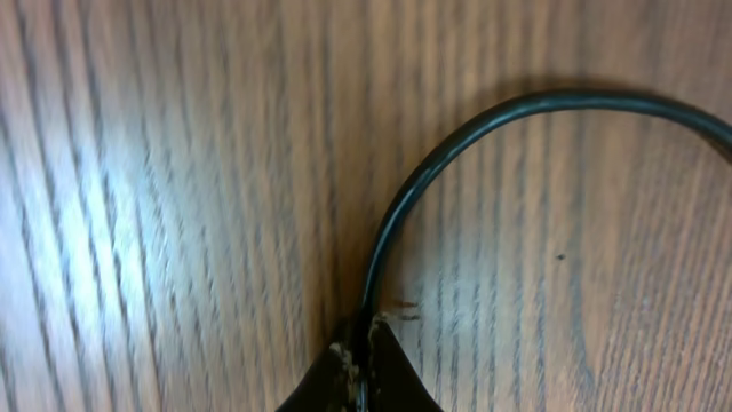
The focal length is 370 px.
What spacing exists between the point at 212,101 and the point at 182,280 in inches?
1.68

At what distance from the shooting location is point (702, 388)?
0.115 metres

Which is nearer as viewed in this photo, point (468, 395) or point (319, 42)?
point (319, 42)

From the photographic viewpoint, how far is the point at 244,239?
8.7 centimetres

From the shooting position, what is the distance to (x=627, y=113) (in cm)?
9.0

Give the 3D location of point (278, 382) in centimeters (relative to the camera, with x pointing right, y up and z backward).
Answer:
(-2.4, -4.6, -9.7)

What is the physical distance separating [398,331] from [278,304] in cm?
3.2

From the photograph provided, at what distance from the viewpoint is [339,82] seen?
0.081 m

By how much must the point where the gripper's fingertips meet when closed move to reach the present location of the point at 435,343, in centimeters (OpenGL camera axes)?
(1.9, -0.3, -0.5)

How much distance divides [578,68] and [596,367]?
0.278 ft

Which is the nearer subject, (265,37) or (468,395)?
(265,37)

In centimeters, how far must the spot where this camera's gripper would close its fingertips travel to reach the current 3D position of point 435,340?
2.0

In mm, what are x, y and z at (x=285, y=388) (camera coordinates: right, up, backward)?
(-22, -48, -98)

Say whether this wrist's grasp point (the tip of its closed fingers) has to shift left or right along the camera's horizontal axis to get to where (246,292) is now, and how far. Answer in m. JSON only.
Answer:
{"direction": "left", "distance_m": 0.029}

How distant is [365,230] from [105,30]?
2.69 inches

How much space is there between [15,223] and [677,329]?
0.174 meters

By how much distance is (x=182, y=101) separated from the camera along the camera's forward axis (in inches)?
3.09

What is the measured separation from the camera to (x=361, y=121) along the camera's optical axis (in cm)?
8.4

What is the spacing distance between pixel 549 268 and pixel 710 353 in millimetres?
64

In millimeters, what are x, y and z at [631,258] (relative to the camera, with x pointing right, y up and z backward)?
(72, -14, -100)

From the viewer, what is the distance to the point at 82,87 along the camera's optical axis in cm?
7.6

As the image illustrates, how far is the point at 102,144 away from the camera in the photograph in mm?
79

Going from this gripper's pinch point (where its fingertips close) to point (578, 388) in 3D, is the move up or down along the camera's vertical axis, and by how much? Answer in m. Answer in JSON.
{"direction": "down", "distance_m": 0.020}

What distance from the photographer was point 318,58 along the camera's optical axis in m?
0.079
